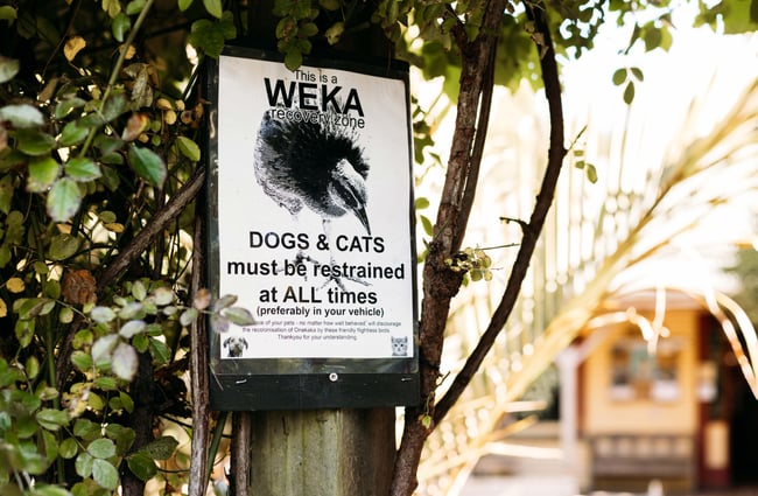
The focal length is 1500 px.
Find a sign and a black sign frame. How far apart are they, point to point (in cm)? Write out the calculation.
Sign: at (310, 233), depth ≈ 148.3 cm
Black sign frame: at (300, 369), depth ≈ 146.0 cm
Gap in the image plane ≈ 13.2 cm
Depth gap = 148.3 − 146.0 = 2.3 cm
Total distance = √(gap in the image plane² + depth gap²) = √(13.2² + 2.3²) = 13.4 cm
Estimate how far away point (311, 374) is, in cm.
146.5
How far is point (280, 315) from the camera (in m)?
1.452
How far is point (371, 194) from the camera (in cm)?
152.4
